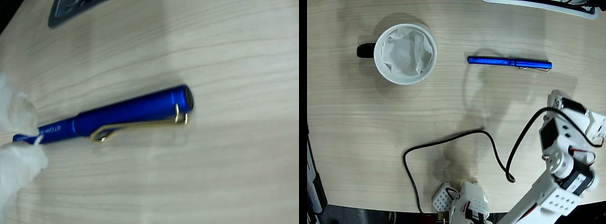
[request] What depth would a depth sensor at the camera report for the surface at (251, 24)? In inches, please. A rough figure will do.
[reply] about 4 inches
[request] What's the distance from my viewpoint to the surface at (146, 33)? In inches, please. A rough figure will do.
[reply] about 6 inches
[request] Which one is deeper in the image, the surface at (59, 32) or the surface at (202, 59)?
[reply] the surface at (59, 32)
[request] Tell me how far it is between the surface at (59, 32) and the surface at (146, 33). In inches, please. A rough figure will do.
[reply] about 3 inches
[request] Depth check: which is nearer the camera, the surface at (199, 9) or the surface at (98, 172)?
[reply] the surface at (199, 9)
